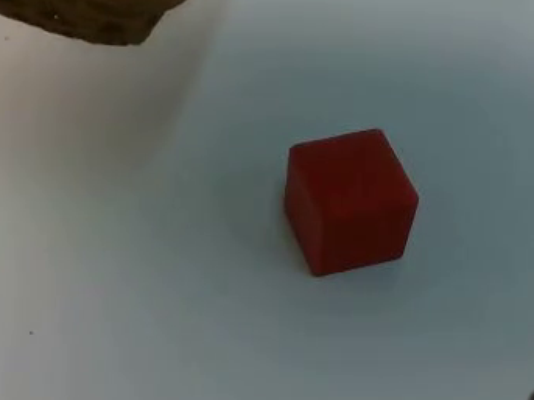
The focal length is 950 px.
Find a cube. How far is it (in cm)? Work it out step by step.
Position in the image: (352, 201)
Edge pixels: (336, 135), (364, 266)
Size in the image = √((364 − 336)² + (266 − 135)²) = 134 px
True size ≈ 6.8 cm
Distance from the camera = focal length × true size / size in the image = 950 × 6.8 / 134 = 48.2 cm
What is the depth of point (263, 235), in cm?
50.0
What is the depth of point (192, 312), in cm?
46.7
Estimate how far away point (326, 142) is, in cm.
47.7
